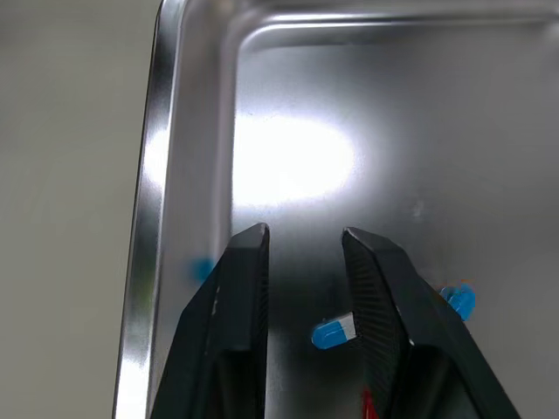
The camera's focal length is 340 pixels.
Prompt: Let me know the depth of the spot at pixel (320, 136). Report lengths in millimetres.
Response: 142 mm

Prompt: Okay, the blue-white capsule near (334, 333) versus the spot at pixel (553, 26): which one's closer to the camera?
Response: the blue-white capsule near (334, 333)

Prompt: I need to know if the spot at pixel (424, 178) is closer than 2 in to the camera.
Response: no

